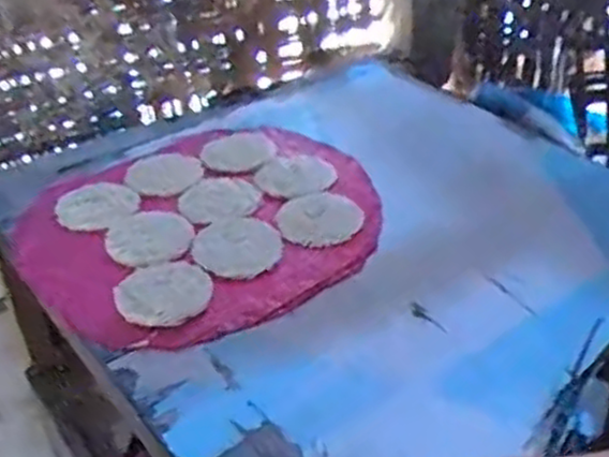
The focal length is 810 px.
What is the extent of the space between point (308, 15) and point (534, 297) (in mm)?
699

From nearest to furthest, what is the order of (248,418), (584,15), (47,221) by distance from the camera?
(248,418)
(47,221)
(584,15)

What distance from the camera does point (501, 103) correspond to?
1306 millimetres

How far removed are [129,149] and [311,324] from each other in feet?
1.239

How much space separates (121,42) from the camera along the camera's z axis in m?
1.129

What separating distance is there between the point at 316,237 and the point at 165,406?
0.776 feet

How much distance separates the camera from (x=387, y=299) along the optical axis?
69.3cm

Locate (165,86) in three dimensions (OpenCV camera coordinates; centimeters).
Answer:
(-19.8, -20.3, 115.6)

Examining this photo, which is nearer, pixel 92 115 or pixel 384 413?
pixel 384 413

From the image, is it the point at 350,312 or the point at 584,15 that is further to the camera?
the point at 584,15

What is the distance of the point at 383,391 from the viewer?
2.068ft

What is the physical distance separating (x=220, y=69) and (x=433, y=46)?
355mm

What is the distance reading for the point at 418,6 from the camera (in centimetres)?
128.6

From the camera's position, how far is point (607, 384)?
0.545m

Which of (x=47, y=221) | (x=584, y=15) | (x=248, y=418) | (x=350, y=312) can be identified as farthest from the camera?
(x=584, y=15)

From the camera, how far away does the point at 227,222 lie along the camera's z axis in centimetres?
78.0

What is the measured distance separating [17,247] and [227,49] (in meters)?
0.505

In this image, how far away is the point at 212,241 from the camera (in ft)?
2.474

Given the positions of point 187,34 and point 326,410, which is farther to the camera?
point 187,34

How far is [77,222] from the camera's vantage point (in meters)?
0.812

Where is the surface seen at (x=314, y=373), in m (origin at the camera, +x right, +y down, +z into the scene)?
(0.008, 0.113, 0.628)

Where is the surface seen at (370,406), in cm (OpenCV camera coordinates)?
(5.1, 13.6, 62.1)

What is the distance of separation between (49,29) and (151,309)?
0.574 meters
